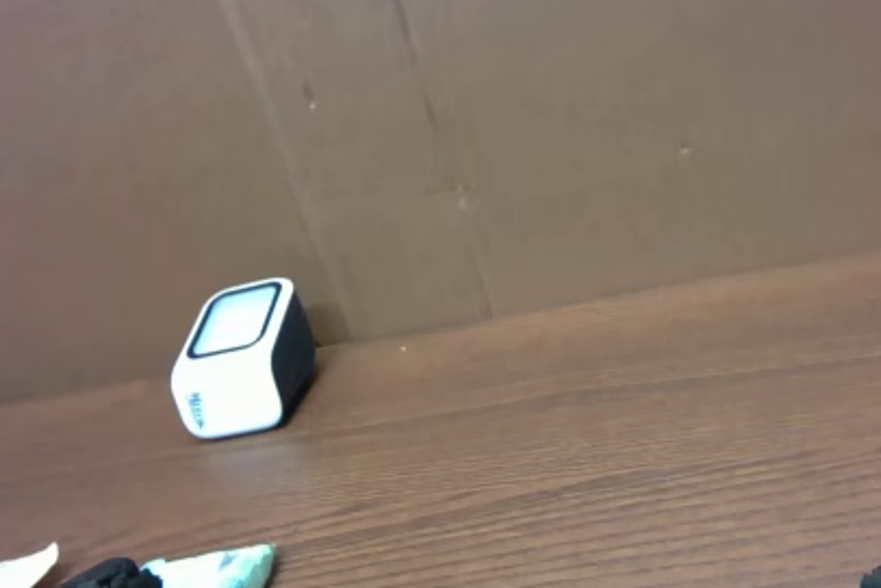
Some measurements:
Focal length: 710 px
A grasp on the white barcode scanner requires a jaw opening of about 12.0 cm.
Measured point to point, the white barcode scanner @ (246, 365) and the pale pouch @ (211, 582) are 21.0 cm apart.
